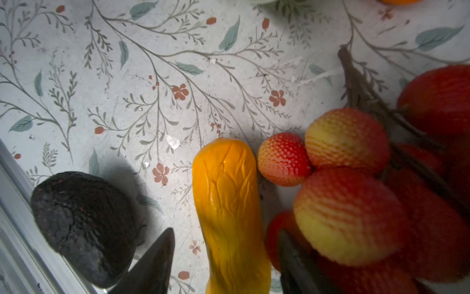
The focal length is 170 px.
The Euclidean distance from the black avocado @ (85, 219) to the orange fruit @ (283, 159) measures 14.1 centimetres.
